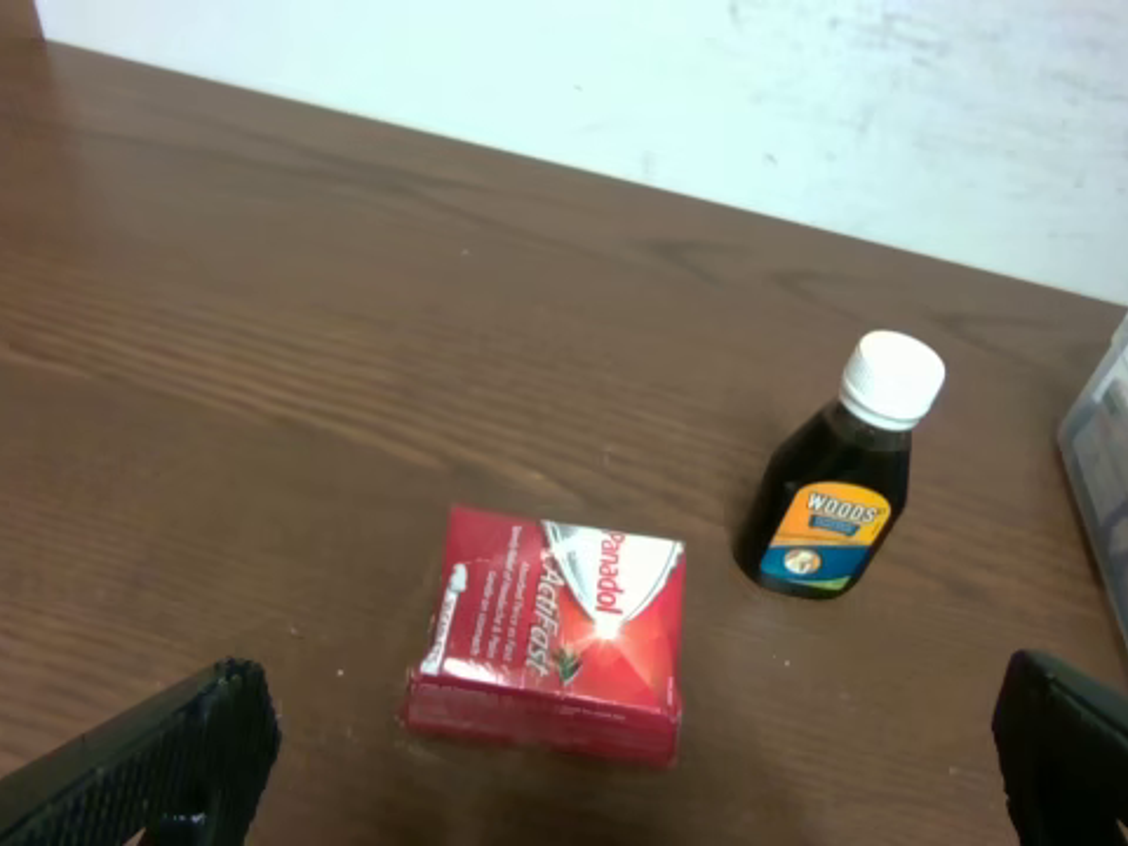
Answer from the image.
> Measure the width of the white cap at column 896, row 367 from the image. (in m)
0.029
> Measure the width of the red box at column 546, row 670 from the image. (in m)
0.076
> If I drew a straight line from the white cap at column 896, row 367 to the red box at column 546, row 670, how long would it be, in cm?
14.8
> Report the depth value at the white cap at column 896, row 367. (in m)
0.251
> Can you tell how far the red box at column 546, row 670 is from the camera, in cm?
23.1
